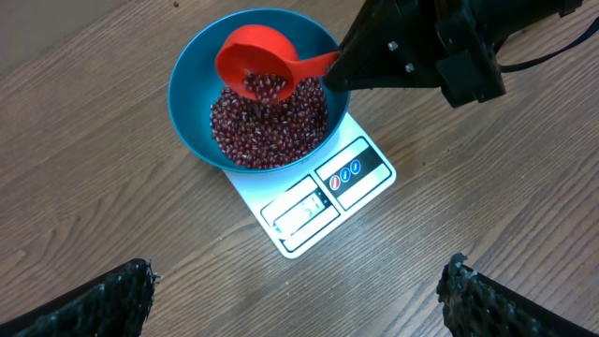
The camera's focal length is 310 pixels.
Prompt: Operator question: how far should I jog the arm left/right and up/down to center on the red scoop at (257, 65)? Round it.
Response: 3 centimeters to the left, then 4 centimeters up

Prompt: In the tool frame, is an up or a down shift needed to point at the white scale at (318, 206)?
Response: down

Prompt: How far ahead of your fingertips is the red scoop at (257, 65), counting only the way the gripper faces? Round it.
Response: 18 centimeters

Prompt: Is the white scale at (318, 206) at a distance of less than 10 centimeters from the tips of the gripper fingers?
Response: no

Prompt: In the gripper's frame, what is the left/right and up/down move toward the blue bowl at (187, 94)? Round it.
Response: 11 centimeters to the left, then 1 centimeter up

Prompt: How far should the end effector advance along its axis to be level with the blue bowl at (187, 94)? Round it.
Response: 23 centimeters

